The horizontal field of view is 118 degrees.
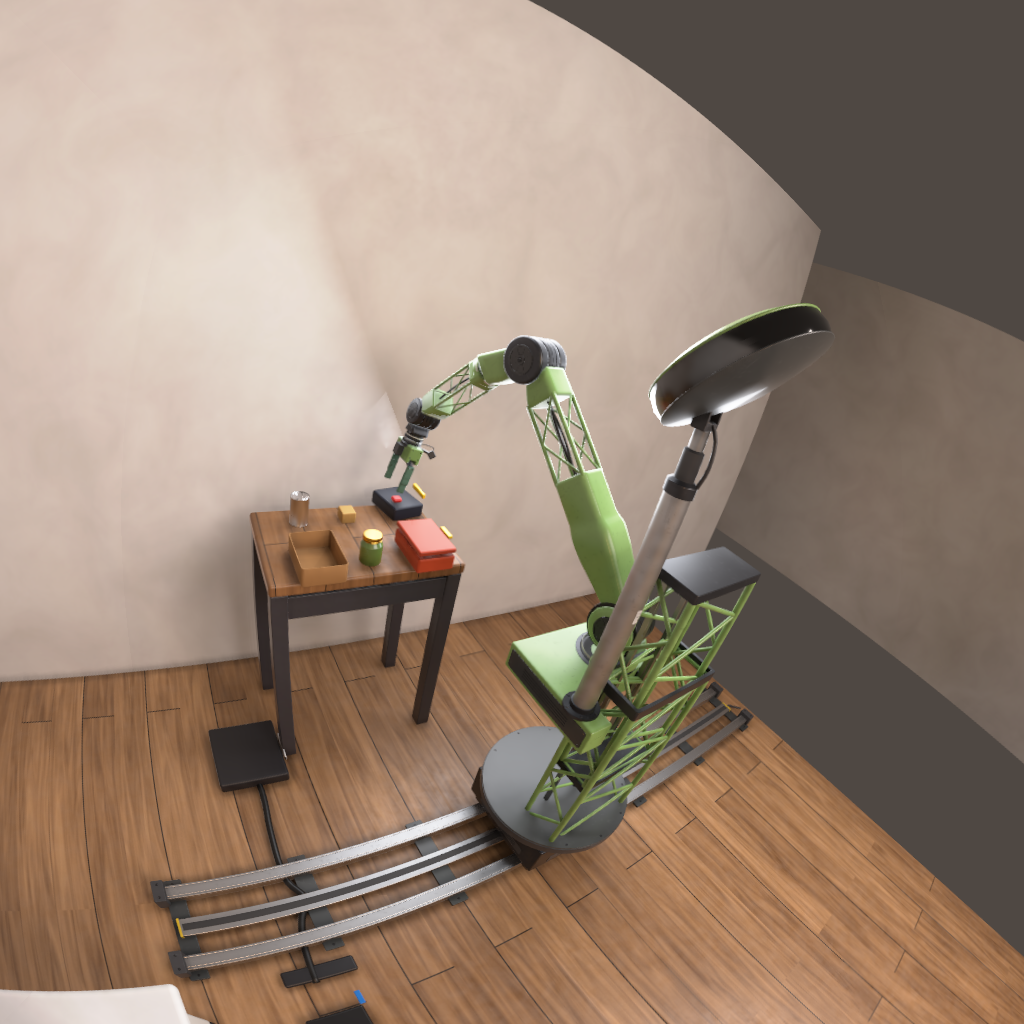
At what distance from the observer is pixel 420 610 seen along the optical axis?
2.26 meters

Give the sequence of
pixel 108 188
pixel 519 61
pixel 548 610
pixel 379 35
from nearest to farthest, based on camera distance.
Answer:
pixel 108 188 < pixel 379 35 < pixel 519 61 < pixel 548 610

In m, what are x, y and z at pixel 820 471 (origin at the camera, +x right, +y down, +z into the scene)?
(2.627, -0.345, 3.670)

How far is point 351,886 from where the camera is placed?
1.13 m

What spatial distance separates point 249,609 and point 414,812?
0.99 metres

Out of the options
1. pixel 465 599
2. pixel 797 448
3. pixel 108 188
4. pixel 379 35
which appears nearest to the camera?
pixel 108 188

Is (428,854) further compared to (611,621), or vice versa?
(428,854)

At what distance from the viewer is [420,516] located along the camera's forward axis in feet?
5.57

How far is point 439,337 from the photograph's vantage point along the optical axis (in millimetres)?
1649

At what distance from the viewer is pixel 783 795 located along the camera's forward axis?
5.874 ft

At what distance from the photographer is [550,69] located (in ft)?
4.17

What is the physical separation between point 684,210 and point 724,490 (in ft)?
6.65

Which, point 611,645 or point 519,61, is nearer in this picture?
point 611,645

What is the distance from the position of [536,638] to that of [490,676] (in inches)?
40.93

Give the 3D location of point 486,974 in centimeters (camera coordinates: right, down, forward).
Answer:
(-7.3, 132.3, 98.6)

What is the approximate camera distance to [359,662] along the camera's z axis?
2.03m

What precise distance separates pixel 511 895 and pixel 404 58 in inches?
103.41

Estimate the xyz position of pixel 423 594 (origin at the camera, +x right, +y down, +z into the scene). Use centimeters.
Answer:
(-27.0, 25.1, 148.6)

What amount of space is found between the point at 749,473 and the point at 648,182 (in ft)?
10.40

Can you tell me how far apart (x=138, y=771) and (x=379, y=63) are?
240.0cm

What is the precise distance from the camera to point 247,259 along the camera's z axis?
1168 millimetres

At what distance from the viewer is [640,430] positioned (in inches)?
98.04

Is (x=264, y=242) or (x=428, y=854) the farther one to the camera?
(x=428, y=854)
